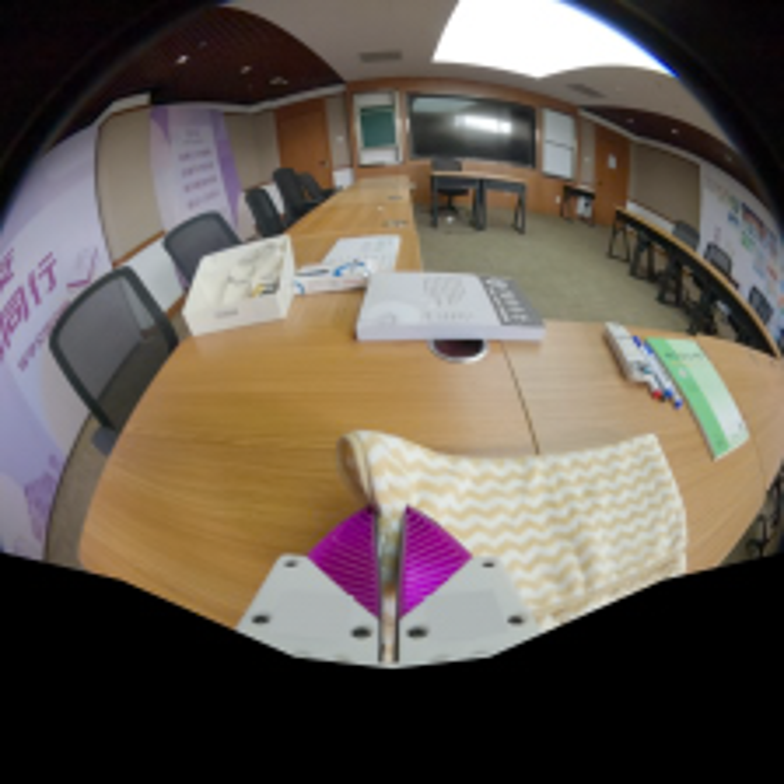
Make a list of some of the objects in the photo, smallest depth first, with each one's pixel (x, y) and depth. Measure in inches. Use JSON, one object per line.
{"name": "wooden desk", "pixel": [225, 467], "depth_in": 12.0}
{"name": "thick white book", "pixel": [397, 306], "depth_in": 18.7}
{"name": "white box", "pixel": [204, 309], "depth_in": 19.5}
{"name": "black mesh chair", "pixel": [197, 236], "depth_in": 42.2}
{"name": "black mesh chair", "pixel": [264, 211], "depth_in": 59.3}
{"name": "black mesh chair", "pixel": [285, 180], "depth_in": 74.7}
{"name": "black mesh chair", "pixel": [309, 183], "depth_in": 100.1}
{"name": "wooden desk", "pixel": [477, 183], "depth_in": 116.2}
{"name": "black mesh chair", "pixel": [453, 194], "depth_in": 138.9}

